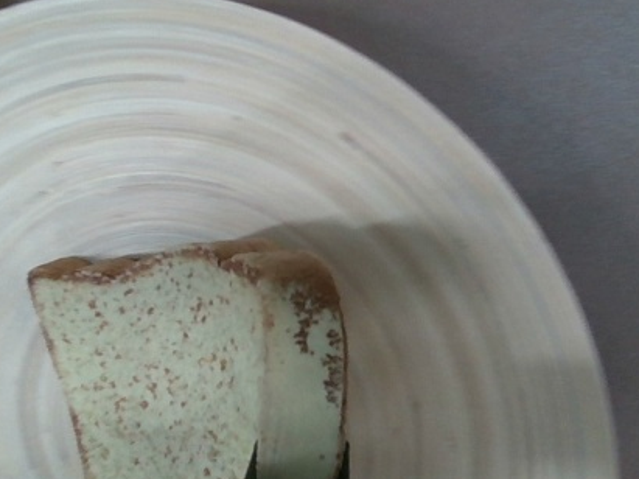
Operator: How far away from the viewer does the spot at (187, 41) sit? Reply in plain English.
Robot: About 18.1 centimeters from the camera.
Operator: Given 30 centimeters, is the spot at (630, 244) nearer the camera than that? Write 1 for yes and 0 for no.
Robot: 1
Operator: I'm trying to figure out if the spot at (195, 311) or the spot at (75, 243) is closer to the camera. Which? Reply in plain English.
Robot: Looks like the spot at (195, 311).
Operator: how far away is the spot at (195, 311) from the spot at (53, 30)
Reply in plain English.
Robot: Looks like 9.9 centimeters.
Operator: how about the spot at (112, 324), is it farther than 30 centimeters from the camera
Write 1 for yes and 0 for no.
Robot: 0
